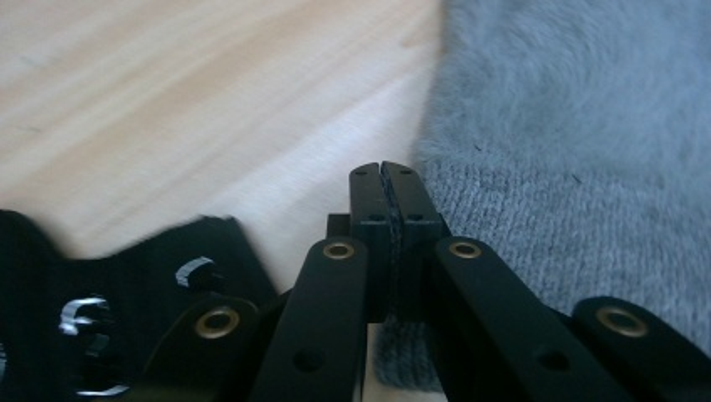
Q1. Can you tell if point [411, 42] is closer to the camera than point [339, 260]?
A1. No

Q2. From the camera, how far is point [89, 96]? Roughly is fine. Say it as you would aloud.
A2. Fourteen centimetres

Q3. Please tell me the depth of point [91, 243] as seen from the camera. Roughly is fine. Say it as you would aloud.
A3. Twelve centimetres

Q4. Depth of point [176, 131] from the viewer? Roughly is fine. Say it as you would aloud.
A4. Thirteen centimetres

